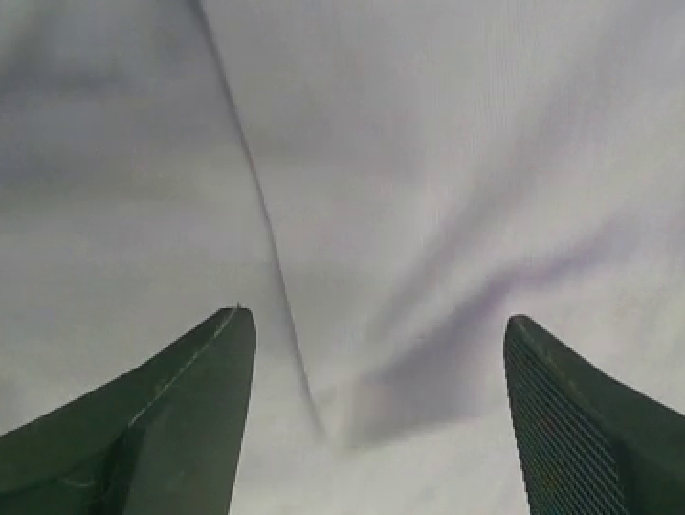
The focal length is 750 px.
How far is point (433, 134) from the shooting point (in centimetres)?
17.8

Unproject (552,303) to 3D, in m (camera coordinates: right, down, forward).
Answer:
(0.059, 0.013, 0.210)

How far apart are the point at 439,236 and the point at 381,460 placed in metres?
0.080

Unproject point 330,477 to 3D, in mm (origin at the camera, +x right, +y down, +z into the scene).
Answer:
(-4, 68, 234)

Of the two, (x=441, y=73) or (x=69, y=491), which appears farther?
(x=441, y=73)

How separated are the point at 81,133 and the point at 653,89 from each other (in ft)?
0.440

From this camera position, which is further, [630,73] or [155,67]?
[630,73]

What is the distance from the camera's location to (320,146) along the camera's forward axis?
0.176 meters

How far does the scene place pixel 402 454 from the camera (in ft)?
0.764

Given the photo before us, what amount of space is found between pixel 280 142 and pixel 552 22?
6.8 cm

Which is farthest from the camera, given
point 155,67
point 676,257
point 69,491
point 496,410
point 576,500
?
point 496,410

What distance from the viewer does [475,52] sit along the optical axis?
0.553 ft

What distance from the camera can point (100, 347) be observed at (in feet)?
0.648

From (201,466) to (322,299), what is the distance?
0.293 feet

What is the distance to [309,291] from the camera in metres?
0.197

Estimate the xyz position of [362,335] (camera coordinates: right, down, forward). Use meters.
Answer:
(0.006, 0.021, 0.207)

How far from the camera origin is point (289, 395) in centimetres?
21.4

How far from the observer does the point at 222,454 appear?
0.416ft

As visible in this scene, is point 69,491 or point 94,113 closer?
point 69,491

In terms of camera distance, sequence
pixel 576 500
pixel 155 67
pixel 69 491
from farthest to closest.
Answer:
pixel 155 67
pixel 576 500
pixel 69 491

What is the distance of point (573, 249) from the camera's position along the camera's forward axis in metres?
0.201

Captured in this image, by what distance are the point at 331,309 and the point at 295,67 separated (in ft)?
0.220

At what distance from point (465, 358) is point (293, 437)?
56 mm
